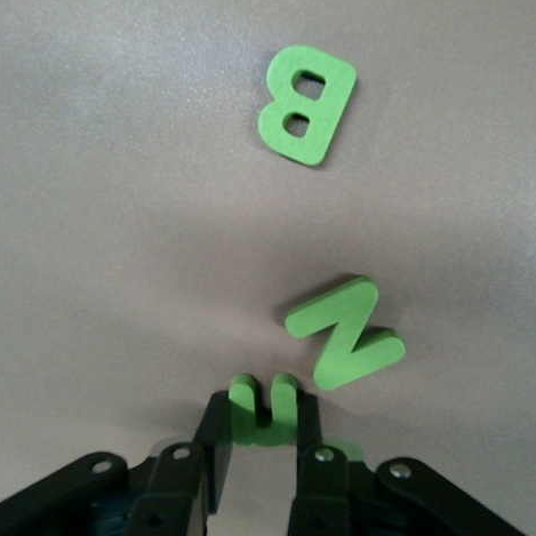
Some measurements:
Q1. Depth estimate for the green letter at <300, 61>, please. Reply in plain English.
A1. 127 millimetres or so.

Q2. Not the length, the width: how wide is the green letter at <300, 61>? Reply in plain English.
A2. It's about 22 millimetres across.

